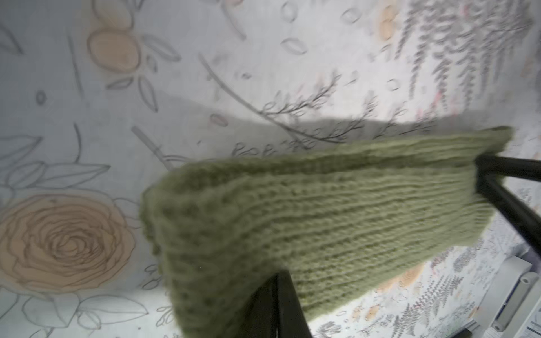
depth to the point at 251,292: 7.9 cm.
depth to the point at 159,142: 7.0 cm.
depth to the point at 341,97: 9.7 cm.
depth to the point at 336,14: 8.3 cm.
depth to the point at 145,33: 5.9 cm.
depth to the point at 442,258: 22.6 cm.
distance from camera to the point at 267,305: 6.9 cm.
